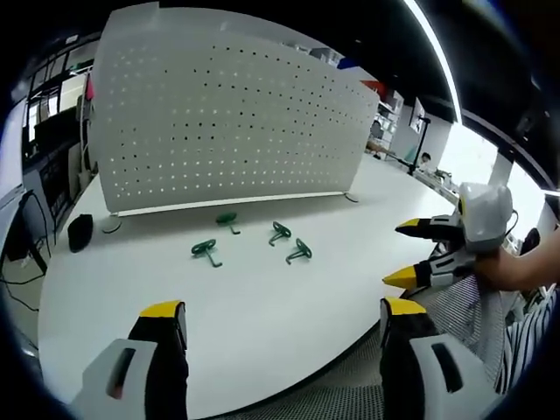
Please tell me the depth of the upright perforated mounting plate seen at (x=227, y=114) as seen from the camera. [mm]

300 millimeters from the camera.

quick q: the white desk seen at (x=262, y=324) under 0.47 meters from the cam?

yes

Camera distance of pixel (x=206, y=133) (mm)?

It's 302 millimeters away.

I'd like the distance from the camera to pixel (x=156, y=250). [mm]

It's about 253 millimeters away.

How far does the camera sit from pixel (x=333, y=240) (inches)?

Around 15.1 inches.

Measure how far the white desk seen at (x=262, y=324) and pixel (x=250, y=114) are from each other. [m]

It's about 0.357 meters.

